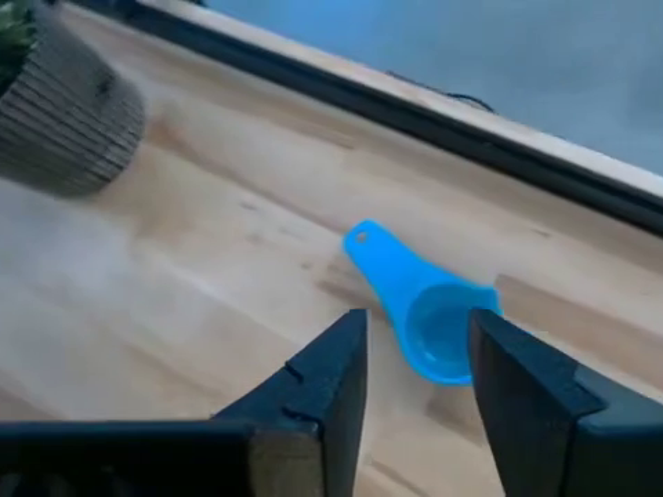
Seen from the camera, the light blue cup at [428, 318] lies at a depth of thirty centimetres.
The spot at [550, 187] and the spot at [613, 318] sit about ten centimetres from each other.
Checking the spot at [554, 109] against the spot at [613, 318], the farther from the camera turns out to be the spot at [554, 109].
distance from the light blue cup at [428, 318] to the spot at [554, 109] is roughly one hundred thirteen centimetres
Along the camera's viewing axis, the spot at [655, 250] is twenty-nine centimetres out.
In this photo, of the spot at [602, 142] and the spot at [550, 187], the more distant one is the spot at [602, 142].
